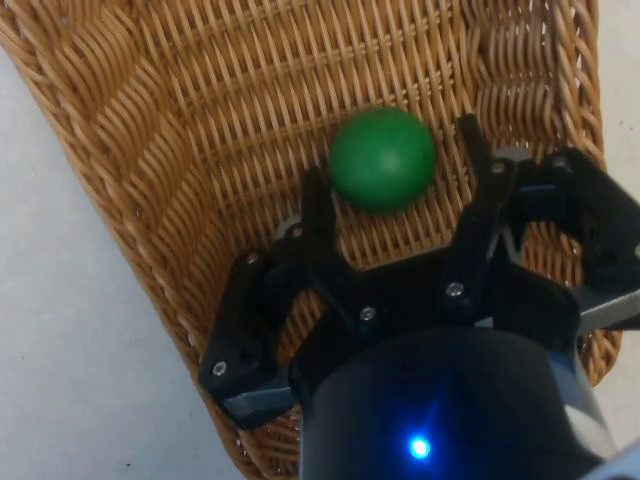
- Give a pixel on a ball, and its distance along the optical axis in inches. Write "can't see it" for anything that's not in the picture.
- 382,161, 9 in
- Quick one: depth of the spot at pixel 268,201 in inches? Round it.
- ~11 in
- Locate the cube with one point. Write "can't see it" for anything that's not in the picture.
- can't see it
